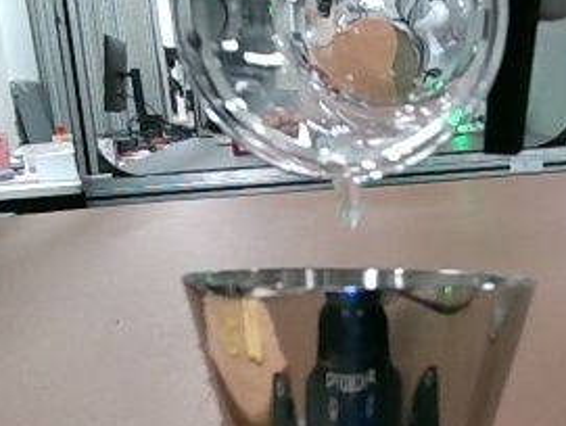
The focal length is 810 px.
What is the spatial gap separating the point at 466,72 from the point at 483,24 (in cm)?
1.2

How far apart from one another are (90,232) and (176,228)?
110mm

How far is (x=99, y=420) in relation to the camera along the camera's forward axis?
16.52 inches

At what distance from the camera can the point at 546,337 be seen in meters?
0.470

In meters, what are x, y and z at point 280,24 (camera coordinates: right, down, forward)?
(0.000, -0.047, 0.207)

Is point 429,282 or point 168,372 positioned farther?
point 168,372

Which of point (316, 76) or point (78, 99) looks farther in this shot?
point (78, 99)

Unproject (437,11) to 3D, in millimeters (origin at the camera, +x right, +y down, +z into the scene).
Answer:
(38, -49, 197)

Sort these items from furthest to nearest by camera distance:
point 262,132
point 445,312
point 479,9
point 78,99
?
point 78,99 > point 262,132 > point 479,9 > point 445,312

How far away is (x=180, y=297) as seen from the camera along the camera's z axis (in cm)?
67.2

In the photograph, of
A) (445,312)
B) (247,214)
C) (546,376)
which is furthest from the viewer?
(247,214)

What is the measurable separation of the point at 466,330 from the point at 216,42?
5.12 inches

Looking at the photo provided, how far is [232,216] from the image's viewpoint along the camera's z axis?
113.1 centimetres

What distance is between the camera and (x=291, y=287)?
9.9 cm

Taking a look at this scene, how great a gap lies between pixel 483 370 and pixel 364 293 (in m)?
0.020

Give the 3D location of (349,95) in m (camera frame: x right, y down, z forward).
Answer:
(0.018, -0.030, 0.210)

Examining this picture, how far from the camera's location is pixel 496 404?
105 millimetres

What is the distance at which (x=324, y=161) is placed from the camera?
0.215 meters

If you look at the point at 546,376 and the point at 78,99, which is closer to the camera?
the point at 546,376

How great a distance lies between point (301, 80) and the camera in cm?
21.0

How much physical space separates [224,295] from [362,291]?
0.73 inches

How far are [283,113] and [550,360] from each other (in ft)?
0.928

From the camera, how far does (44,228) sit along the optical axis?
1.163m
